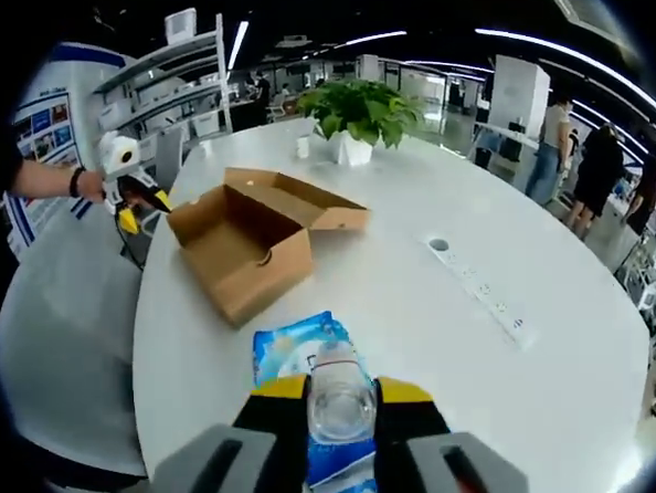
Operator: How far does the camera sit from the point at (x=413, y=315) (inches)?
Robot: 12.0 in
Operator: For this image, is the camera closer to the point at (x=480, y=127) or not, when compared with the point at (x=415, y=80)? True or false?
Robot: true
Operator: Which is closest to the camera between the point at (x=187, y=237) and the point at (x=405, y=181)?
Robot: the point at (x=187, y=237)
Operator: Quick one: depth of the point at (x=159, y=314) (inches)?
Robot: 12.5 in
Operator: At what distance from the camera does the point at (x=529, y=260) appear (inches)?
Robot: 14.8 in
